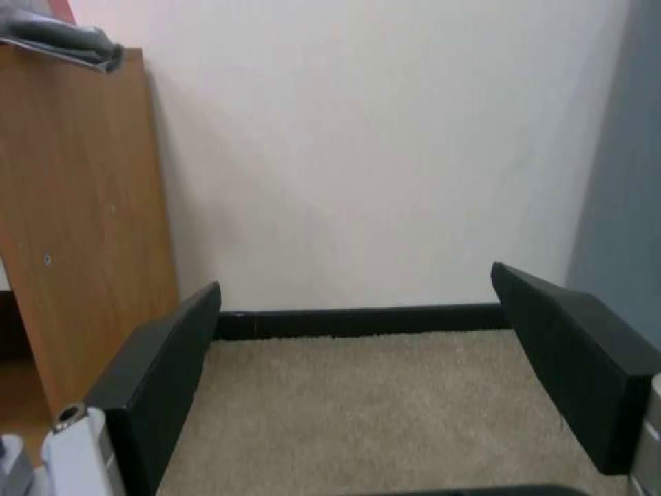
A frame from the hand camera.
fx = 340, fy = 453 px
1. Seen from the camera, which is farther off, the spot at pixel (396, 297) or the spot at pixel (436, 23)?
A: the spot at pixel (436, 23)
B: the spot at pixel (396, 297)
B: the spot at pixel (396, 297)
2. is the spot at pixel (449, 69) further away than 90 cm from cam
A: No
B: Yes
A: No
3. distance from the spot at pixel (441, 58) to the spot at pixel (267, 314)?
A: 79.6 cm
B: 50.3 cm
B: 50.3 cm
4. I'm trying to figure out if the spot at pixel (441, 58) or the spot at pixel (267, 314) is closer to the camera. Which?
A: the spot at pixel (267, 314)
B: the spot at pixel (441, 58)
B: the spot at pixel (441, 58)
